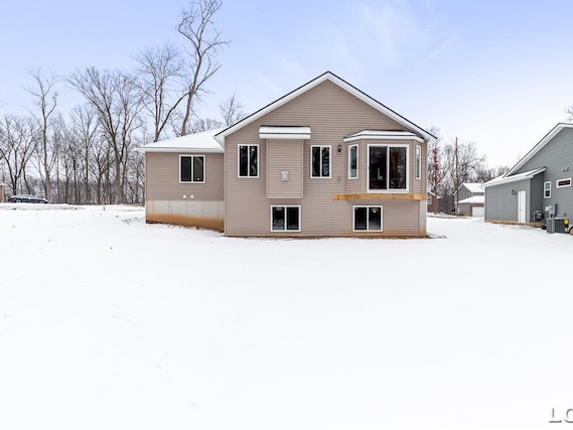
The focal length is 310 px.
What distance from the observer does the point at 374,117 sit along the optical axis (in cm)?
1411

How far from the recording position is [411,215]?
14.2 m

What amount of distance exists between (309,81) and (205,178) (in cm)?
709

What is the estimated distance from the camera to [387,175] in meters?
13.5

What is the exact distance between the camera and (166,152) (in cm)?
1623

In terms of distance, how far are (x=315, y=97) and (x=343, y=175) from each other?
3.79 meters

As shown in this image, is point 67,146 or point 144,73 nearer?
point 144,73

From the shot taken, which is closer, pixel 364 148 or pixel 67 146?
pixel 364 148

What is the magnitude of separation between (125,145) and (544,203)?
133ft

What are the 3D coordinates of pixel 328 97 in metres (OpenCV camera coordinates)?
(1.94, -5.32, 14.13)

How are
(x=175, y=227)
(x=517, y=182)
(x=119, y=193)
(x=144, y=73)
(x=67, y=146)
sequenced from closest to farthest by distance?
(x=175, y=227), (x=517, y=182), (x=144, y=73), (x=119, y=193), (x=67, y=146)

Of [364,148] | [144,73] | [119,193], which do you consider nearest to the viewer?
[364,148]

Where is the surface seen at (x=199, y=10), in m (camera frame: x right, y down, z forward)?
(-7.66, -18.19, 28.25)

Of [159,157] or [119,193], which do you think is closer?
[159,157]

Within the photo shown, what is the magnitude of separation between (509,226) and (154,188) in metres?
21.8

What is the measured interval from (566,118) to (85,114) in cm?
6469

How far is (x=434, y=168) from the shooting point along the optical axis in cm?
4726

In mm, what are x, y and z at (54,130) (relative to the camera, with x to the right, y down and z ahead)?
(-33546, -12235, 46768)

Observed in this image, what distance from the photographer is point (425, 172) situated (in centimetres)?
1424

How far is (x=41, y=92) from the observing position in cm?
4096

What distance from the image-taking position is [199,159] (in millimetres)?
16422

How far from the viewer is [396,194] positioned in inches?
532

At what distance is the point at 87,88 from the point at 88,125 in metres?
13.3
